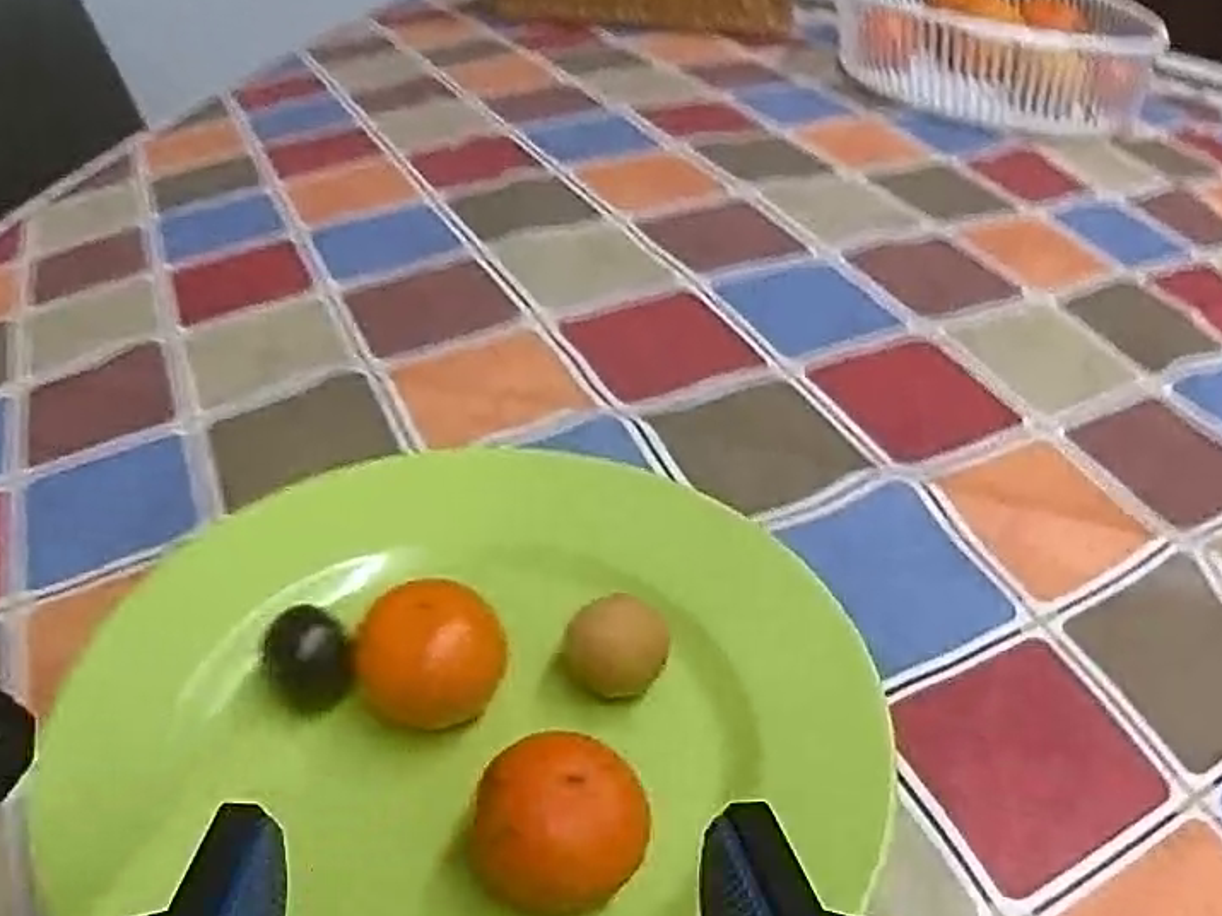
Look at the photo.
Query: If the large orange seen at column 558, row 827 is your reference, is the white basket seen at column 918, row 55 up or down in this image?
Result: Up
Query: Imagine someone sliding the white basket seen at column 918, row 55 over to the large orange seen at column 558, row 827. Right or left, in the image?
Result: Left
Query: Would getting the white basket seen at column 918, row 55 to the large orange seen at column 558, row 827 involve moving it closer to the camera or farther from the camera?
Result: Closer
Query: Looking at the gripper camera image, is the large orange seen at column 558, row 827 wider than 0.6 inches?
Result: Yes
